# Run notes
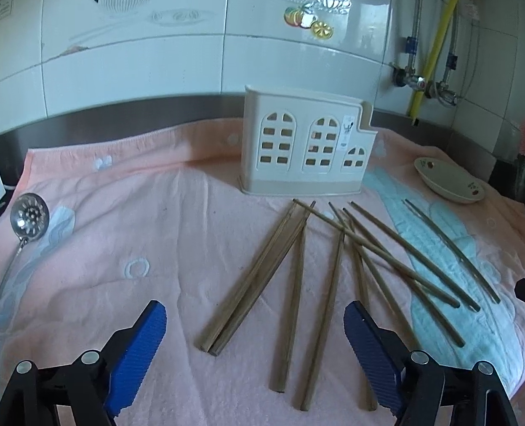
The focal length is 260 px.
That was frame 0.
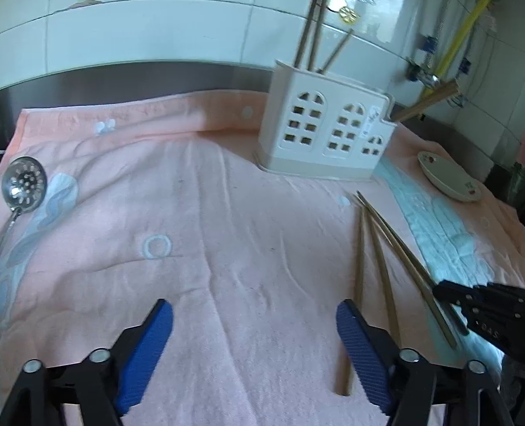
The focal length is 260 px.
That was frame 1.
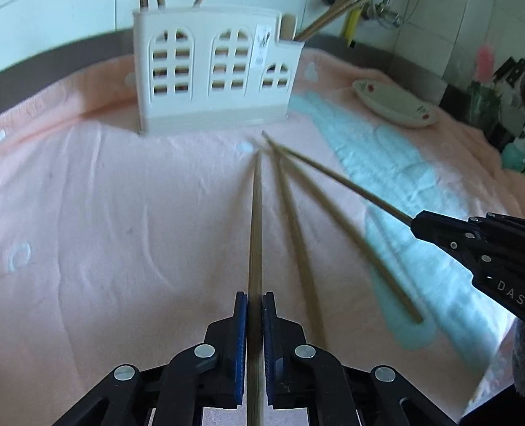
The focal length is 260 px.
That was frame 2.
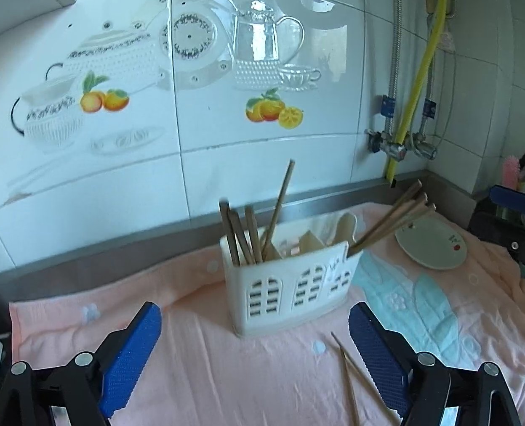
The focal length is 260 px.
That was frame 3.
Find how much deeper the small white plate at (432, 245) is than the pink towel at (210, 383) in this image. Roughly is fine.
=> 23 centimetres
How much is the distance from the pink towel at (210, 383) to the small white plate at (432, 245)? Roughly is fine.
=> 54 centimetres
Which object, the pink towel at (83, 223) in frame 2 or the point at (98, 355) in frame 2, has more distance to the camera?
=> The pink towel at (83, 223) in frame 2
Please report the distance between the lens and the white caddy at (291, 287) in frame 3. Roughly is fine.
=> 31 centimetres
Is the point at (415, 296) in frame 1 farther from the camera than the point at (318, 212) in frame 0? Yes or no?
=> No
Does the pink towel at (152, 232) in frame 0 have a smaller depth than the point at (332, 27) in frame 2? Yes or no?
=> Yes
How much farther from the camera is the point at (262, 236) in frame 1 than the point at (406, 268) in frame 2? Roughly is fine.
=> 6 centimetres
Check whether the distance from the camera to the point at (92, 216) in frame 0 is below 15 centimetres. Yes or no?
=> No
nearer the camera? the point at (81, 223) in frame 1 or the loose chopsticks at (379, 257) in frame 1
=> The point at (81, 223) in frame 1
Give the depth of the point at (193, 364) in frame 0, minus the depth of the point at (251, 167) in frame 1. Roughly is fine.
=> -19 centimetres
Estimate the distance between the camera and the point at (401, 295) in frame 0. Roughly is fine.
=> 23 centimetres
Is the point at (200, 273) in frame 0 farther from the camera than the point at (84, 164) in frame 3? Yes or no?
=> No
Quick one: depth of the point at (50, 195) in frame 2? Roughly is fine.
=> 18 centimetres
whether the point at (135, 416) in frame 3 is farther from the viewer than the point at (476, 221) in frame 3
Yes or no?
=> No
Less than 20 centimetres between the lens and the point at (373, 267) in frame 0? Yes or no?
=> No
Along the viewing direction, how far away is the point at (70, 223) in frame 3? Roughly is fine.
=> 31 centimetres
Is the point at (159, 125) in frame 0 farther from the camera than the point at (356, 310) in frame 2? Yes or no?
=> Yes
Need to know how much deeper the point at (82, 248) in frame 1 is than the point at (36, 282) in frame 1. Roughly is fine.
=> 4 centimetres
